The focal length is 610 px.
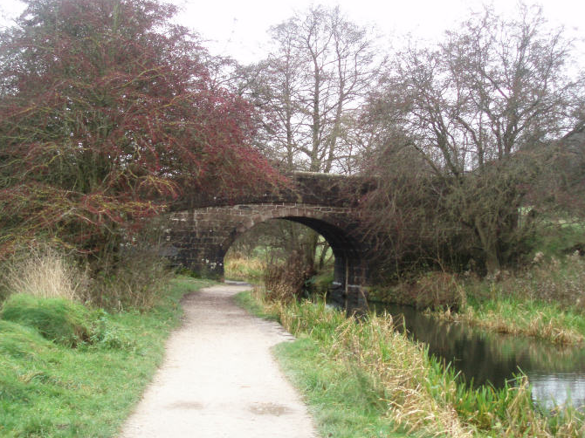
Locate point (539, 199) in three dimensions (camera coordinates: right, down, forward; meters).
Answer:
(5.29, -0.42, 13.03)

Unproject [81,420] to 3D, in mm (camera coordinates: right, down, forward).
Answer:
(-1397, 1339, 4018)

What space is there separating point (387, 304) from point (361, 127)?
505 centimetres

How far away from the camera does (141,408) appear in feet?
15.3

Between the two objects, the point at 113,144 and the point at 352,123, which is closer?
the point at 113,144

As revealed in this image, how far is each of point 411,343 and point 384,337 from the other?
0.40 meters

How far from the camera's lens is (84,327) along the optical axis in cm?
653

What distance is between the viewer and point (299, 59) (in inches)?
904

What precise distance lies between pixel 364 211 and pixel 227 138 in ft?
24.4

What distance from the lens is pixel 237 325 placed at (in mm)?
9735

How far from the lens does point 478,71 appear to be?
45.2 feet

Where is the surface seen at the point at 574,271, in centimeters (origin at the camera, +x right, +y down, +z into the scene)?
(585, 110, 1262)

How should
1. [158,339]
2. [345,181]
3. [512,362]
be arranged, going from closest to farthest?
[158,339] → [512,362] → [345,181]

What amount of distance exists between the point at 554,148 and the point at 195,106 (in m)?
7.99

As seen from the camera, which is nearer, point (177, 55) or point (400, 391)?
point (400, 391)

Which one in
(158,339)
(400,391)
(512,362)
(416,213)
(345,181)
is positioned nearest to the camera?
(400,391)

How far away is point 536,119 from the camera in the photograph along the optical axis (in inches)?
531

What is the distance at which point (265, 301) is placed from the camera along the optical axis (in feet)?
40.5

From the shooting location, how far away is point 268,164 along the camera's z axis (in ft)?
35.0

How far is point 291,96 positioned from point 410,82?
8955 millimetres

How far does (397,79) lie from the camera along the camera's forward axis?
1436 cm

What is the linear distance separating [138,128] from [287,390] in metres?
4.86

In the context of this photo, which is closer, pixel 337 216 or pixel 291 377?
pixel 291 377
